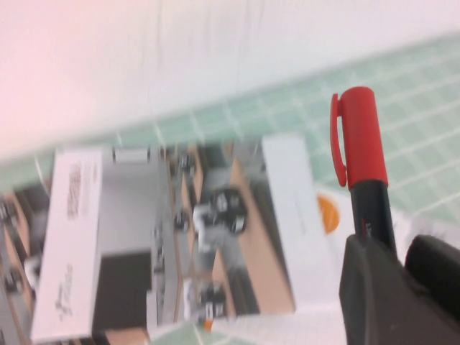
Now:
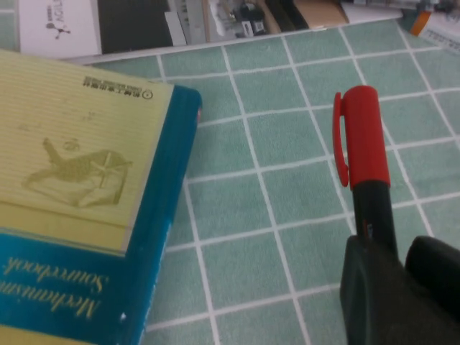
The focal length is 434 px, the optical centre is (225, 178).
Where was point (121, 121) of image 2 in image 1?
out of view
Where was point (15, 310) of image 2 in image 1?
out of view
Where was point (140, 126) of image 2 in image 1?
out of view
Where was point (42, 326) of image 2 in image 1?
out of view
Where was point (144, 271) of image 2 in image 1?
out of view
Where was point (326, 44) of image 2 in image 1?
out of view
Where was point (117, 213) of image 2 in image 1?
out of view
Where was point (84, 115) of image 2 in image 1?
out of view
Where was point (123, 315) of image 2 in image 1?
out of view
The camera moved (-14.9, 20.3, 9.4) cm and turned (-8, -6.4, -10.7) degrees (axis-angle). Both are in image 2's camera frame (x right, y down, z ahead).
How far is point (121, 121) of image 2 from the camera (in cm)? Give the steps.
In image 1: out of view, so can't triangulate
Estimated depth ≈ 25.9 cm
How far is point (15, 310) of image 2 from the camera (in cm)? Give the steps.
In image 1: out of view, so can't triangulate
Estimated depth ≈ 20.7 cm
